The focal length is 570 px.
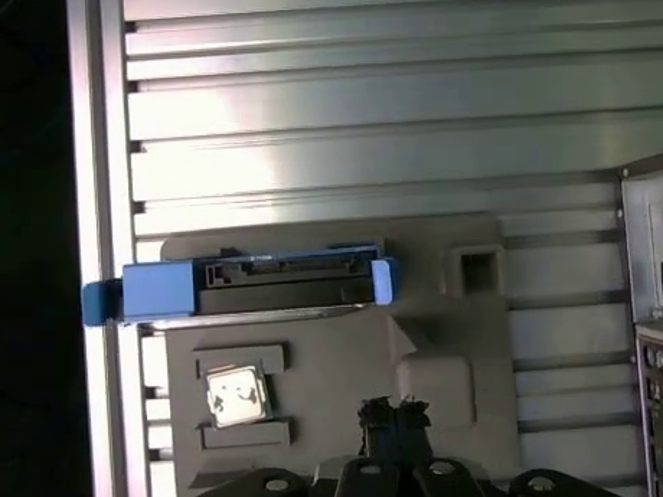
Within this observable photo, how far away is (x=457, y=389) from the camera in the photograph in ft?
0.730

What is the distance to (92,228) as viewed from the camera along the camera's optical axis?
370 mm

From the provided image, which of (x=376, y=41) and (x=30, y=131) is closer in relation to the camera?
(x=376, y=41)

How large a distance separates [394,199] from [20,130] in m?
1.085

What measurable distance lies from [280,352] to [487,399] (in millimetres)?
135

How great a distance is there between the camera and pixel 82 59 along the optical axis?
1.209 ft

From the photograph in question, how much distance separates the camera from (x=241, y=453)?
35.8 centimetres

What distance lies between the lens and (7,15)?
1.185 meters

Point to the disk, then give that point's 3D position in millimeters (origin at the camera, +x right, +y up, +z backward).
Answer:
(247, 284), at (-31, -13, -214)

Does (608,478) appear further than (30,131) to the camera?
No

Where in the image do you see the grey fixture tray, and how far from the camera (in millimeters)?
(327,366), 362 millimeters

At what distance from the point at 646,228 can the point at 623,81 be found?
0.099 meters

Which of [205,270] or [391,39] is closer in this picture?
[205,270]

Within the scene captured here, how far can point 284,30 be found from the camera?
36.8cm

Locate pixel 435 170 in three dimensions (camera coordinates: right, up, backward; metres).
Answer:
(0.068, 0.051, -0.366)

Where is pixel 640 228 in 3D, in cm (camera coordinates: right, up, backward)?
(19.6, 1.3, -35.2)

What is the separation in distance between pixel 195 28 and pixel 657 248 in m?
0.326

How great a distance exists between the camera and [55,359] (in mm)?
1184

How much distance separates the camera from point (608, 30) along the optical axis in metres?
0.363
